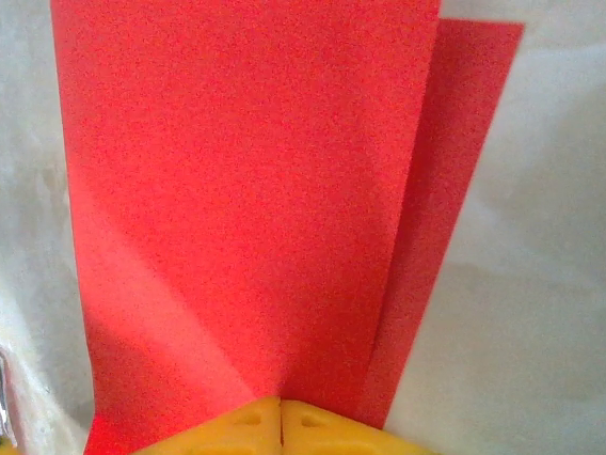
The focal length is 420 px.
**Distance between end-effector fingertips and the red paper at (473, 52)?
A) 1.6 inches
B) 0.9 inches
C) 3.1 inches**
C

